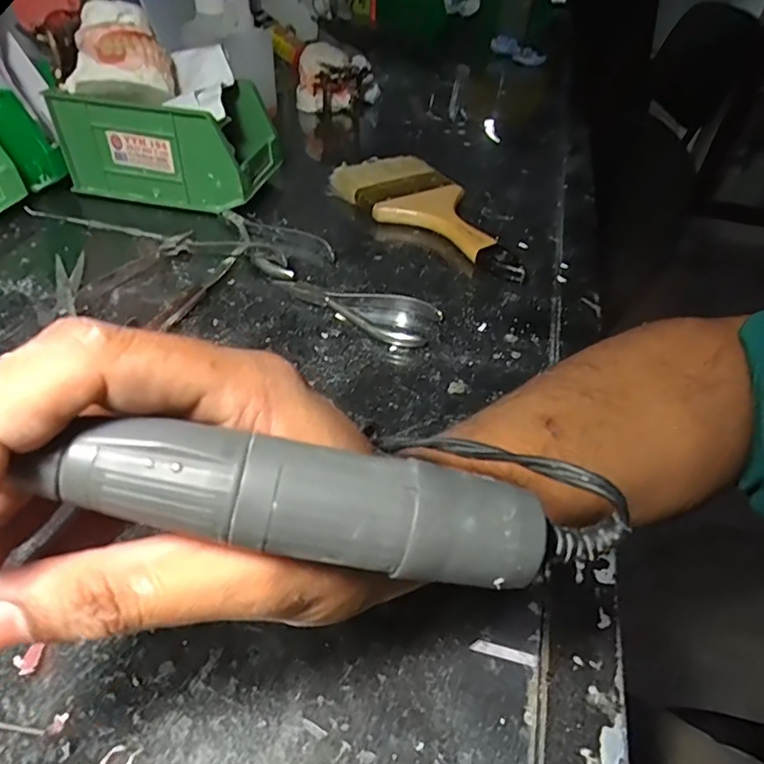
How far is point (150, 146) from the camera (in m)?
0.461
